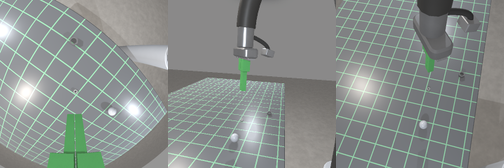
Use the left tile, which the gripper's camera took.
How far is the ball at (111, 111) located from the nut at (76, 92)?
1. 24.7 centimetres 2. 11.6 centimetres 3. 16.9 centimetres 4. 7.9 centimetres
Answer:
2
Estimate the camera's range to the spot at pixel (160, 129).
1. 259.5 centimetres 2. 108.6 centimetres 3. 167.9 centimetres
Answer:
3
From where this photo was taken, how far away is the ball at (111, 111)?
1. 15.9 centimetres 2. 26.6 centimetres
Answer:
2
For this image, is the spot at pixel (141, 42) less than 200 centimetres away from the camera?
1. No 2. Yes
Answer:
2
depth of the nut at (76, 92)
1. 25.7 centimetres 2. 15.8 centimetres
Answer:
1
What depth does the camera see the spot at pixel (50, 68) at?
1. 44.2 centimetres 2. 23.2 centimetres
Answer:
2
